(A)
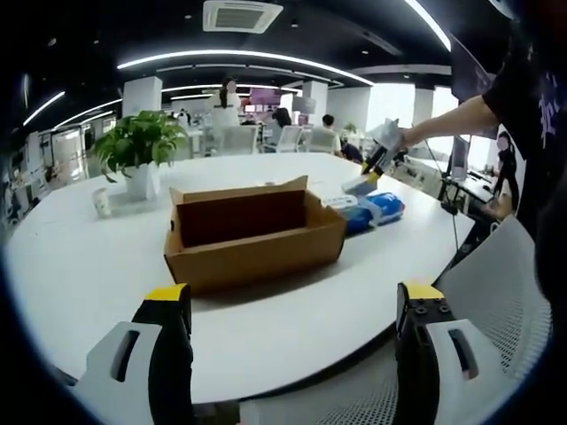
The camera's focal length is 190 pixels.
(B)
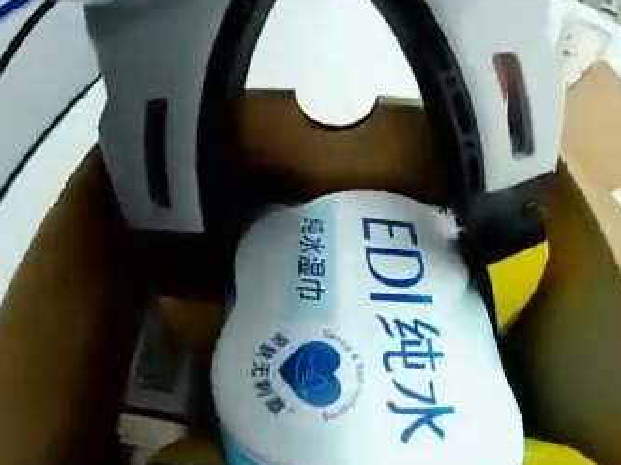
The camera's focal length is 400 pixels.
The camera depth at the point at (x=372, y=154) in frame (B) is 0.14 meters.
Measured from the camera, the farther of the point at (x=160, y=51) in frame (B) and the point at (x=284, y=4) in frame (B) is the point at (x=284, y=4) in frame (B).
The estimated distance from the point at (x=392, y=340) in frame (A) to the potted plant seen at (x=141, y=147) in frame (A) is 0.76 meters.
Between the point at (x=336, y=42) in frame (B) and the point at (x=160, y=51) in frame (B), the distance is 0.38 meters.
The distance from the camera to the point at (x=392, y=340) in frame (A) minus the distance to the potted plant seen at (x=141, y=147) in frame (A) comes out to -0.22 meters.
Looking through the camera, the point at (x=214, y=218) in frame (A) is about 0.36 meters away.
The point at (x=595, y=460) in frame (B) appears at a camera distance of 0.07 meters.
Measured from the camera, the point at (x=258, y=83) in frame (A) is 5.83 meters away.
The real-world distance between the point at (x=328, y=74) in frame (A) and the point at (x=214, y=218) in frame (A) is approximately 6.55 meters.
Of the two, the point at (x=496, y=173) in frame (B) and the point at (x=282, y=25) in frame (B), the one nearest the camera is the point at (x=496, y=173) in frame (B).
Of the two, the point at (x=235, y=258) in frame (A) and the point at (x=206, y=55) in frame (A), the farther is the point at (x=206, y=55) in frame (A).
